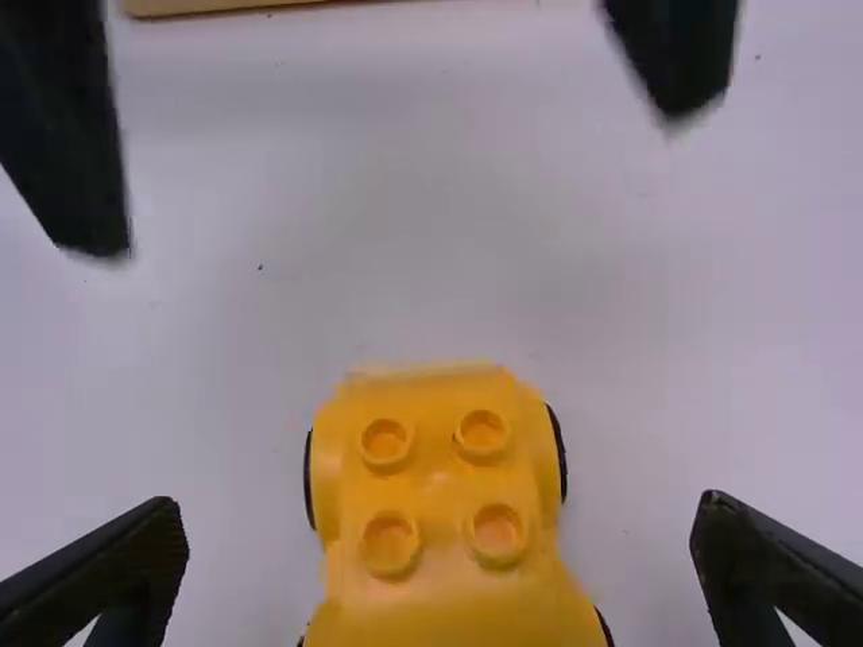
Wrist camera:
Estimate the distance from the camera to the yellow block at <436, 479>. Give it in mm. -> about 89 millimeters
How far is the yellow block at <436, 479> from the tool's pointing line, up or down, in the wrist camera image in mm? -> up 12 millimeters
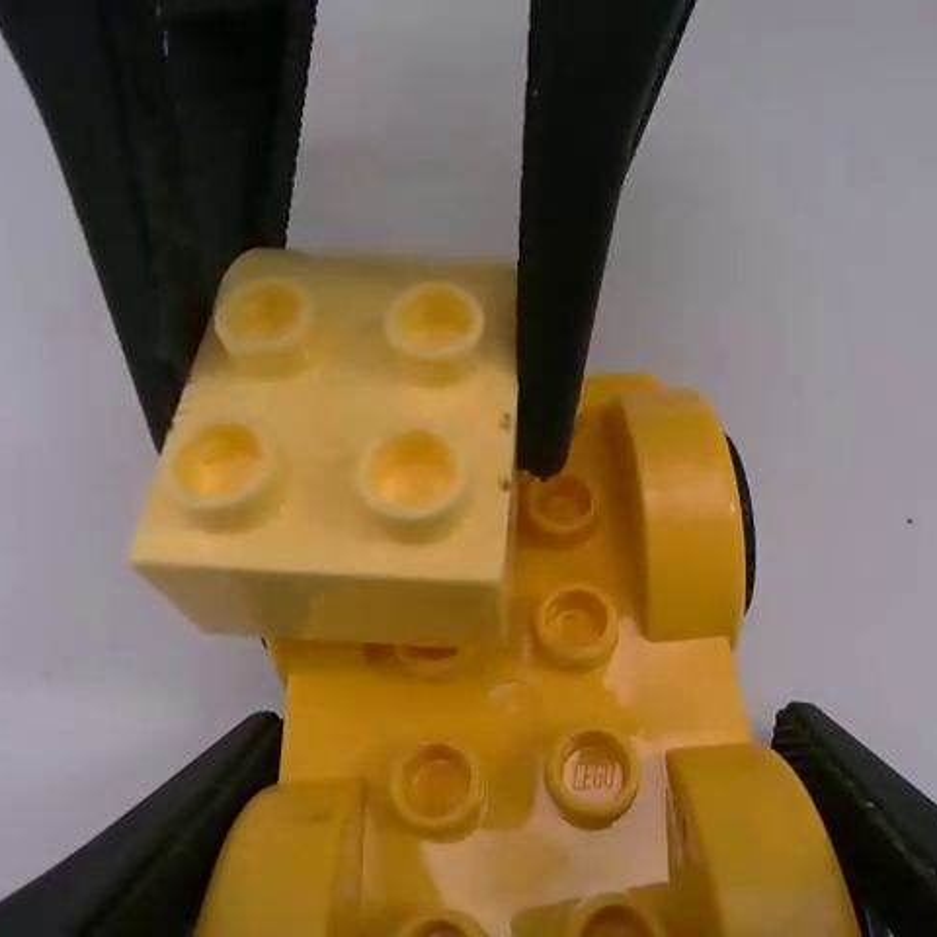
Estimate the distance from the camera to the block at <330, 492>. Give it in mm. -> about 69 millimeters
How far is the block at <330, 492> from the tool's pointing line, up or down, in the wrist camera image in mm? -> up 41 millimeters
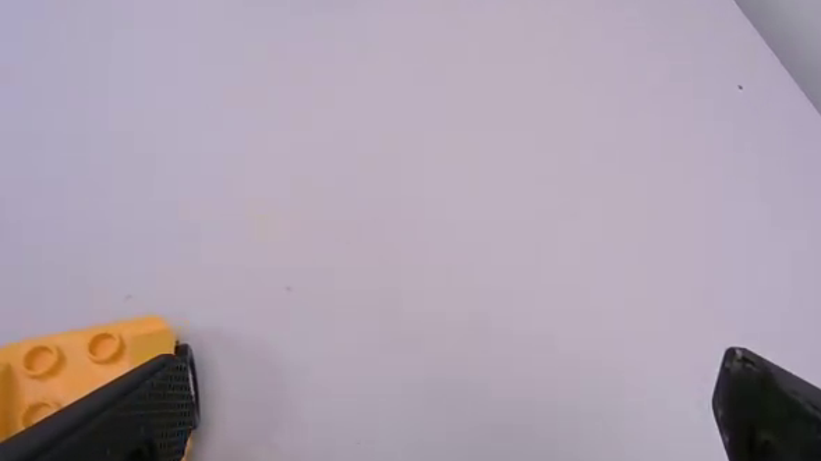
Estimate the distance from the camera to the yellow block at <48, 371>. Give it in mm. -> about 152 millimeters
